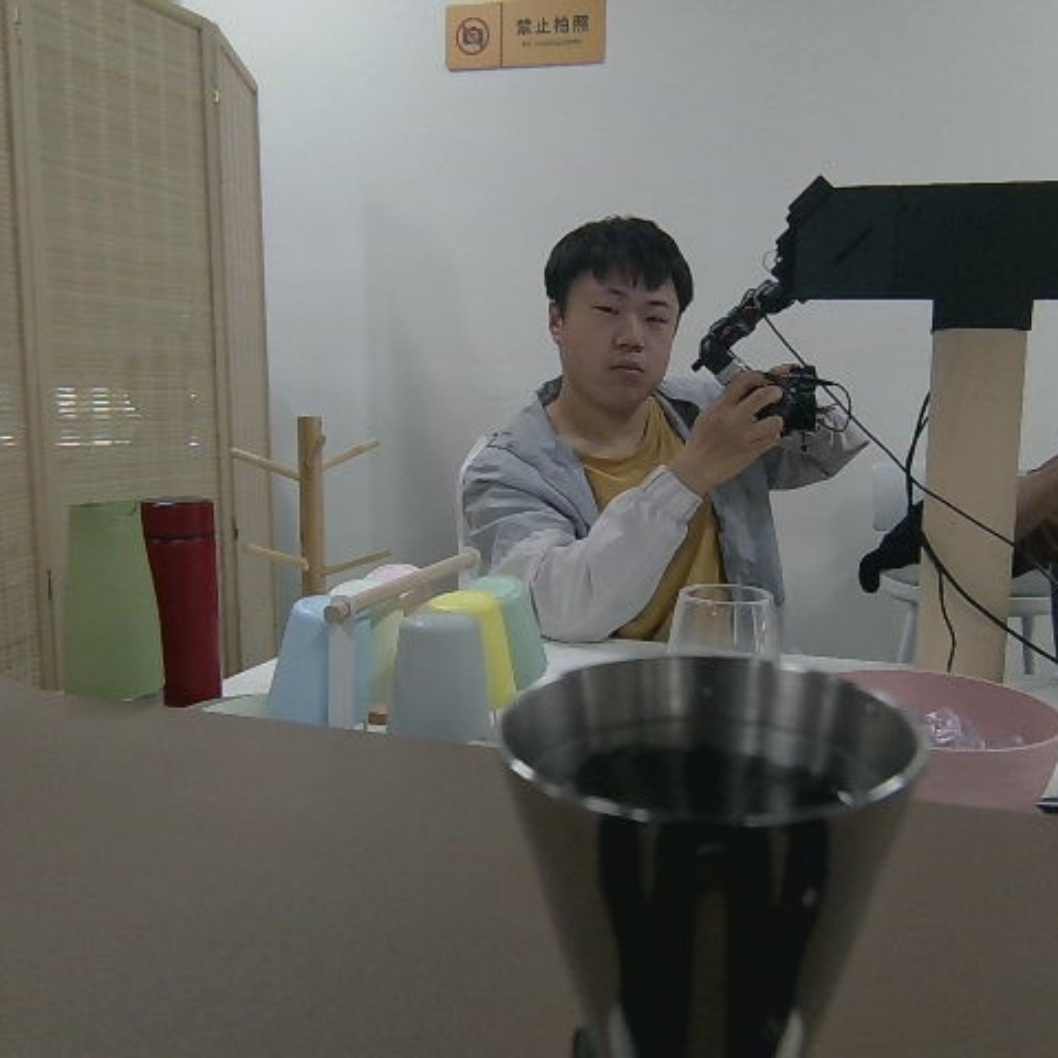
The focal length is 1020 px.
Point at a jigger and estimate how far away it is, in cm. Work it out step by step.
Pixel: (710, 882)
Edges: (532, 855), (884, 855)
Apparent span = 884 - 532 = 352 px
Real span ~ 4.4 cm
Depth = focal length * real span / apparent span = 1020 * 4.4 / 352 = 12.8 cm
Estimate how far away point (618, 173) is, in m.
2.448
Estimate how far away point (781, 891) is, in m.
0.120
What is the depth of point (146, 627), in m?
0.774
